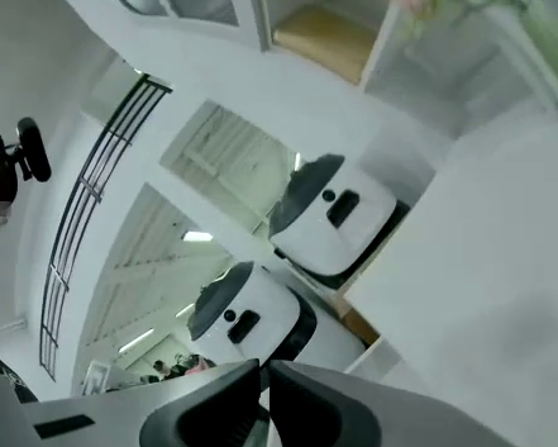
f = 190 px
From where the camera sits, does the point at <162, 218> lie nearer than the point at <286, 93>?
a: No b: Yes
Answer:
a
Check if the point at <301, 229> is closer to camera than the point at <235, 90>.
a: No b: Yes
Answer:
b
How far back from the lens is the point at <175, 212>?
a: 204.3 in b: 111.0 in c: 376.3 in d: 60.3 in
Answer:
b
Report the depth value at the point at <335, 285>.
a: 12.4 in b: 19.6 in c: 7.8 in d: 31.0 in
Answer:
d
How far is the point at <119, 386> from where the picture was taken?
a: 5.1 in b: 7.4 in
Answer:
a
